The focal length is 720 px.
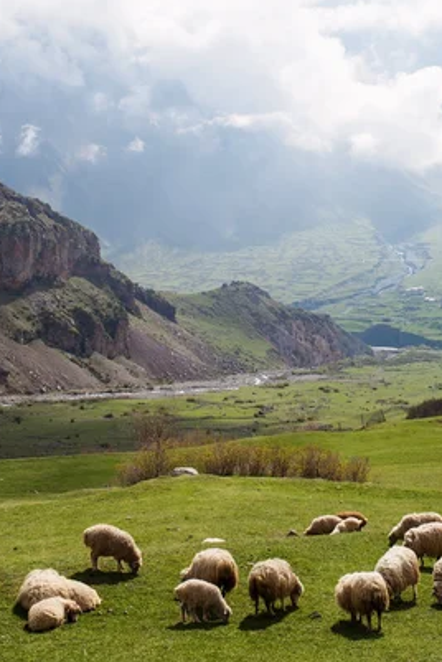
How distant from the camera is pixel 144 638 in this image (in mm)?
22206

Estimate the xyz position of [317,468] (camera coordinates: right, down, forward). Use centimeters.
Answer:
(865, 1225, 6507)

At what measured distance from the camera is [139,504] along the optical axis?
44567mm

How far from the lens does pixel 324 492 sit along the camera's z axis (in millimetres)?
48358

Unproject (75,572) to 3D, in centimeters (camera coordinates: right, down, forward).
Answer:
(-555, 917, 2828)

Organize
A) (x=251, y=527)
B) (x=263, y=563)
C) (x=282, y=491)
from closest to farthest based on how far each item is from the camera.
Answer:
(x=263, y=563) < (x=251, y=527) < (x=282, y=491)

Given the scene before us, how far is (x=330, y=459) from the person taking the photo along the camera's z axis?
66188 mm

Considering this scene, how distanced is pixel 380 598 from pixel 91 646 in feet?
28.0

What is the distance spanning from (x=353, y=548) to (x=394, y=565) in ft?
22.7

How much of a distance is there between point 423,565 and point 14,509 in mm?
26356

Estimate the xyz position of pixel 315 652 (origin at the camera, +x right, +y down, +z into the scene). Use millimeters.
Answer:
(2616, 8816, 20349)

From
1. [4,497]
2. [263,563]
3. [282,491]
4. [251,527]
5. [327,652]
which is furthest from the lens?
[4,497]

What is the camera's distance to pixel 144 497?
4686 cm

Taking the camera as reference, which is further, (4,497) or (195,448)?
(195,448)

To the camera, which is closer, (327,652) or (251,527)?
(327,652)

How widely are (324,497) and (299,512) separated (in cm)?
602

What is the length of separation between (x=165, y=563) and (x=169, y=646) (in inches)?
288

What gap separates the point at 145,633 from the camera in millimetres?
22647

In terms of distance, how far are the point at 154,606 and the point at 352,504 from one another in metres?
21.5

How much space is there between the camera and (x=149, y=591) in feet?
85.7

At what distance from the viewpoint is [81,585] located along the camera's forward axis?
2503cm

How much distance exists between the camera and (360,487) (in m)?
49.8

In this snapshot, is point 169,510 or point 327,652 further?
point 169,510
